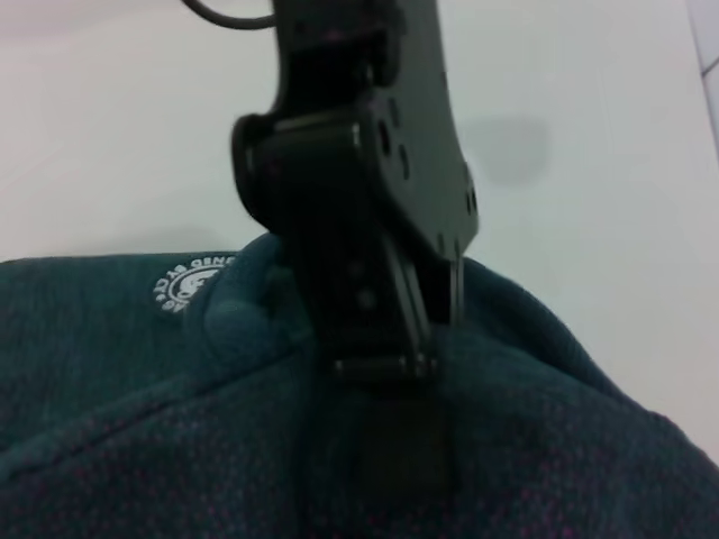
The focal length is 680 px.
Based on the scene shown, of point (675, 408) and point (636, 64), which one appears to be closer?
point (675, 408)

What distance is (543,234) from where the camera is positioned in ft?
1.47

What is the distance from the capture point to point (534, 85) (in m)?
0.50

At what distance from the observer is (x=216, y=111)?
1.323 ft

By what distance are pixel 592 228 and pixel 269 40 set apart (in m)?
0.25

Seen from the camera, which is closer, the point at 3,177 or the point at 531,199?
the point at 3,177

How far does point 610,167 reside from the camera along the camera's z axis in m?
0.49

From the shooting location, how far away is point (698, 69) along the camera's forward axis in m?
0.55

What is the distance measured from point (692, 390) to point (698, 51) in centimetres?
28.4

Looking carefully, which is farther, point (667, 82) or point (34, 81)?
point (667, 82)

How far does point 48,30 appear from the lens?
15.74 inches

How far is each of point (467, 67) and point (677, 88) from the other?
187 mm

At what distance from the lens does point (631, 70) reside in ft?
1.76

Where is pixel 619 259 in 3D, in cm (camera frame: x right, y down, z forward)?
(17.0, -0.8, 46.0)

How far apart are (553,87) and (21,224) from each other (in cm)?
36.5

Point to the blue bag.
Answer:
(135,428)

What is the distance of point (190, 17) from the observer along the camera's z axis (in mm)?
423

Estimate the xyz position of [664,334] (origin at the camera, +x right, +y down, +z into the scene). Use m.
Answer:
(0.194, 0.041, 0.449)
